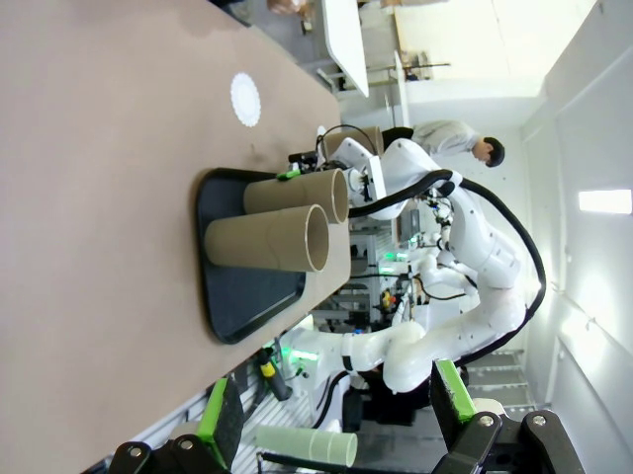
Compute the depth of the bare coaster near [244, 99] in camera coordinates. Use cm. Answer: 57.6
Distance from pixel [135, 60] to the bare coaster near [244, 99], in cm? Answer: 25.8
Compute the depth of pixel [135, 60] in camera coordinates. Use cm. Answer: 33.7
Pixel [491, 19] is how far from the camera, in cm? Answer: 317.3
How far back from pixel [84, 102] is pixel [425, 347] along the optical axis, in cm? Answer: 61.4
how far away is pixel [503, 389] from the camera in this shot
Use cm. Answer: 430.1
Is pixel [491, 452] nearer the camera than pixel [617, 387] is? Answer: Yep
